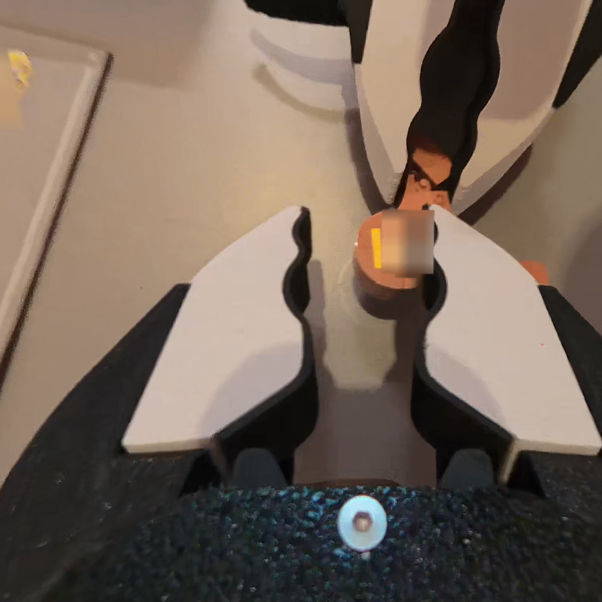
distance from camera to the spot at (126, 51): 20.2 centimeters.
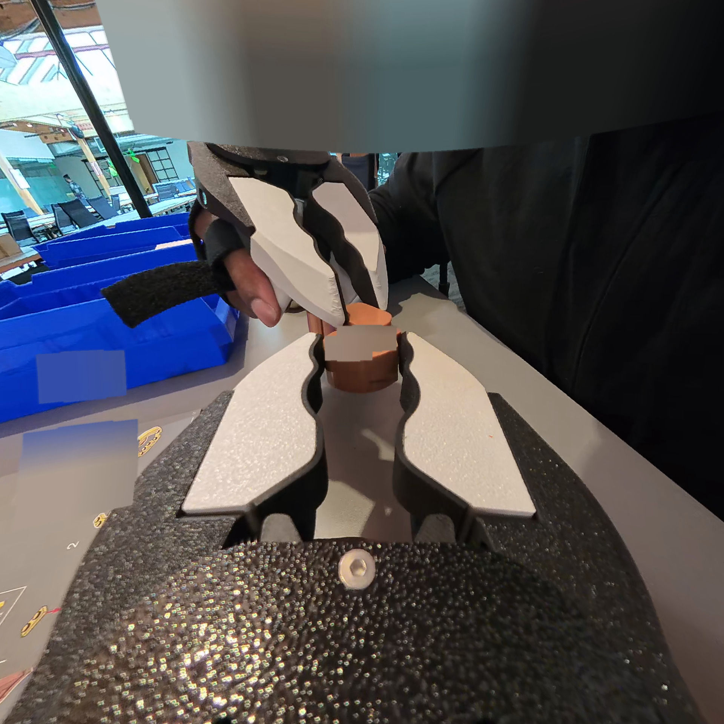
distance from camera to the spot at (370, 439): 23.0 centimeters.
